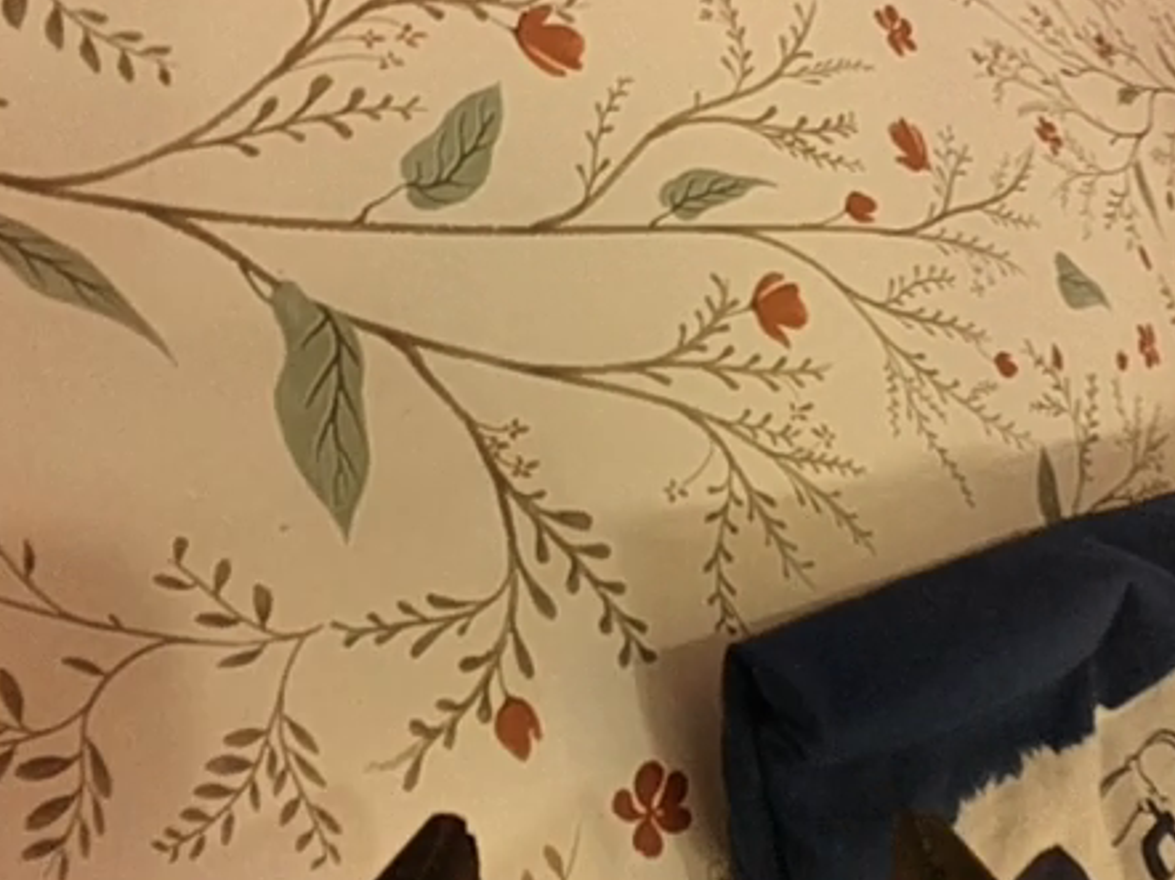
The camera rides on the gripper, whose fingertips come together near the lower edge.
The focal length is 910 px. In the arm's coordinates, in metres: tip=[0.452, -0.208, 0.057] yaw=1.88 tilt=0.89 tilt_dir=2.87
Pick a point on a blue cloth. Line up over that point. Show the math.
Blue cloth: at (910, 695)
Spot straight below the gripper: (497, 785)
Offset right in the picture ≈ 0.059 m
Offset up in the picture ≈ 0.015 m
Picture right, in the arm's axes = (cos(yaw), sin(yaw)) = (cos(1.88), sin(1.88)) = (-0.304, 0.953)
Picture up, in the arm's axes = (-sin(yaw), cos(yaw)) = (-0.953, -0.304)
Move = offset right × picture right + offset up × picture up = 0.059 × (-0.304, 0.953) + 0.015 × (-0.953, -0.304) = (-0.032, 0.052) m
Target = tip + move = (0.452, -0.208) + (-0.032, 0.052) = (0.420, -0.156) m
Length of the move = √((-0.032)² + 0.052²) = 0.061 m
Already lined up (within 0.02 m)? 0.061 ≥ 0.02, so no
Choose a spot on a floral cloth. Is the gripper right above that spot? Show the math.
Floral cloth: at (466, 243)
Spot straight below the gripper: (497, 785)
Offset right in the picture ≈ -0.010 m
Offset up in the picture ≈ 0.093 m
Picture right, in the arm's axes = (cos(yaw), sin(yaw)) = (cos(1.88), sin(1.88)) = (-0.304, 0.953)
Picture up, in the arm's axes = (-sin(yaw), cos(yaw)) = (-0.953, -0.304)
Move = offset right × picture right + offset up × picture up = -0.010 × (-0.304, 0.953) + 0.093 × (-0.953, -0.304) = (-0.086, -0.038) m
Target = tip + move = (0.452, -0.208) + (-0.086, -0.038) = (0.366, -0.246) m
Length of the move = √((-0.086)² + (-0.038)²) = 0.094 m
Lined up (within 0.02 m)? 0.094 ≥ 0.02, so no
